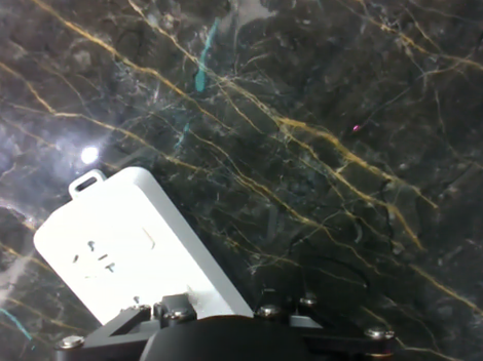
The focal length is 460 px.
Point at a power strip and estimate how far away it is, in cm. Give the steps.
Pixel: (117, 241)
Opposite edges: (86, 305), (190, 228)
Size in the image = √((190 − 86)² + (305 − 228)²) = 129 px
Real size ≈ 7.6 cm
Depth = focal length × real size / size in the image = 460 × 7.6 / 129 = 27.1 cm
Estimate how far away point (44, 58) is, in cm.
24.9
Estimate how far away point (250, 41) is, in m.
0.24
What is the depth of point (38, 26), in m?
0.24
